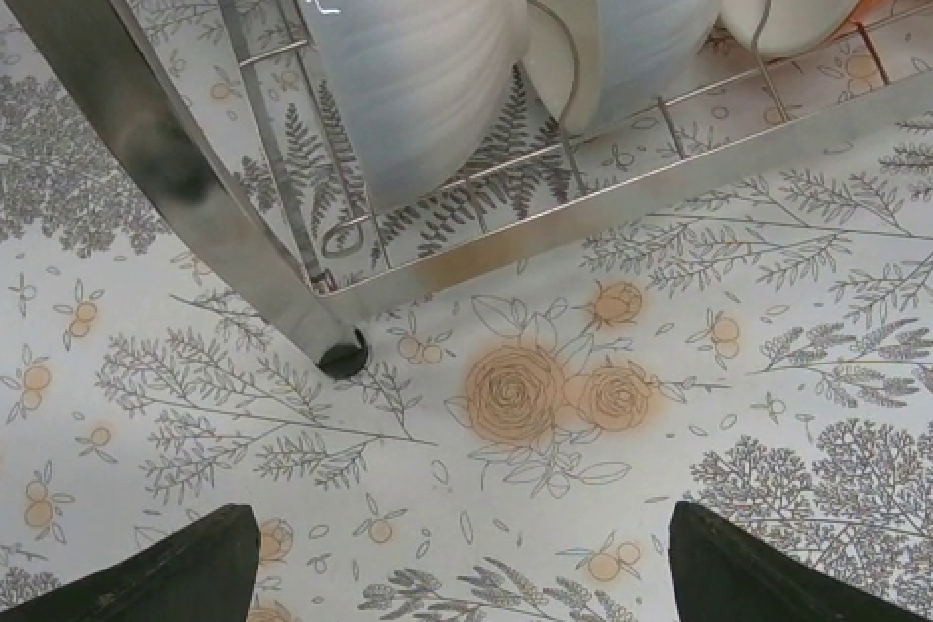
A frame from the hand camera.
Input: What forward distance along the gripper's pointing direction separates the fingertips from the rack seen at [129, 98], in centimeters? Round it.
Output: 8 centimeters.
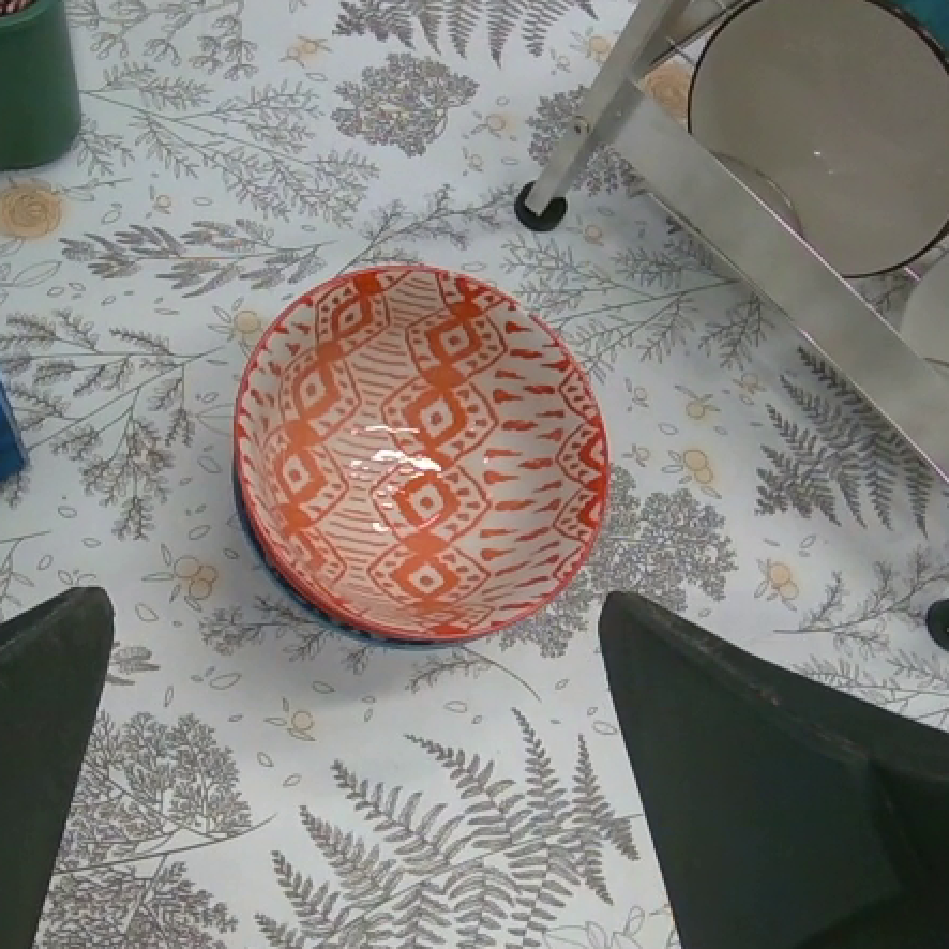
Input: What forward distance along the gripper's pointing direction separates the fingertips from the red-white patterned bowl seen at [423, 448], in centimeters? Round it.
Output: 13 centimeters.
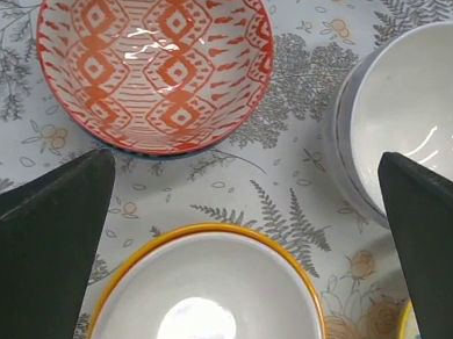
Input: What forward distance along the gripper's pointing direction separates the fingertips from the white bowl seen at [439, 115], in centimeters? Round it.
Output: 11 centimeters.
